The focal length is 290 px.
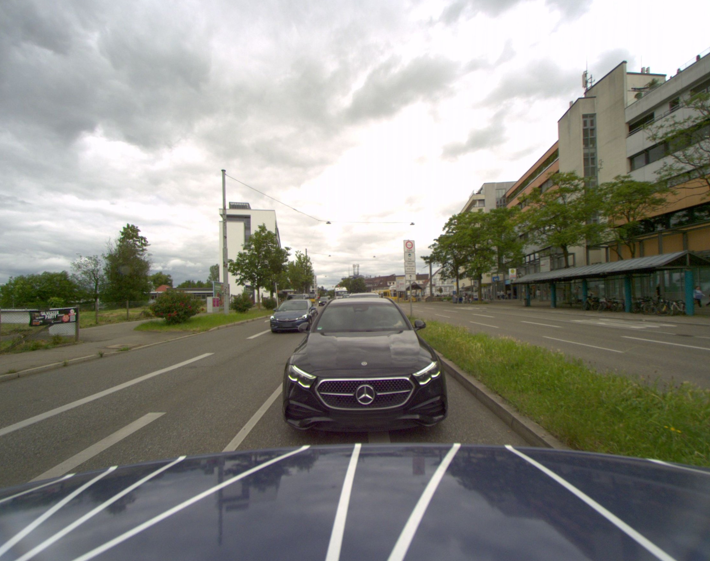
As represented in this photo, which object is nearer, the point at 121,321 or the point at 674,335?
the point at 674,335

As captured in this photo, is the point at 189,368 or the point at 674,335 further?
the point at 674,335

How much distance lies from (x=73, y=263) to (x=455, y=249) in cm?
5537

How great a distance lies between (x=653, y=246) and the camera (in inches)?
1054

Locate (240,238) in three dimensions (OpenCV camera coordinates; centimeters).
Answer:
(-2880, -1047, 7530)

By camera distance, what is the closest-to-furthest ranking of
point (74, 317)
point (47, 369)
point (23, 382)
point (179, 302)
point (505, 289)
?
point (23, 382) → point (47, 369) → point (74, 317) → point (179, 302) → point (505, 289)

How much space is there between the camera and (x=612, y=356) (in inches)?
296

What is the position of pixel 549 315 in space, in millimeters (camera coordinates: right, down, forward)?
(14405, 2643, 21357)

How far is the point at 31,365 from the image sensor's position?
7.46m

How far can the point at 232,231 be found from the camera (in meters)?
75.1

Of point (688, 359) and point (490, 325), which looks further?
point (490, 325)

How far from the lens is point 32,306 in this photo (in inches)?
1434

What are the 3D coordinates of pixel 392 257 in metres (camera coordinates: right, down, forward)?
(1.89, -1.10, 14.43)

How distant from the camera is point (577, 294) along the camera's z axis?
28534mm

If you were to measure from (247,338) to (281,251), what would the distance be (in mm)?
17357

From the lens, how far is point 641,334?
12086mm

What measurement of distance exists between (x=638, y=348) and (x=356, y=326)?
918 centimetres

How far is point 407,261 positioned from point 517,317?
11.3 meters

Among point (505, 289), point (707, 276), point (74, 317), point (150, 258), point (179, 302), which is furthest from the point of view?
point (150, 258)

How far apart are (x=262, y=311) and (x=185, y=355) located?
19890 millimetres

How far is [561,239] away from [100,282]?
61.0 metres

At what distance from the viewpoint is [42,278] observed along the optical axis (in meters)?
38.2

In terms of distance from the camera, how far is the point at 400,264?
14556 mm
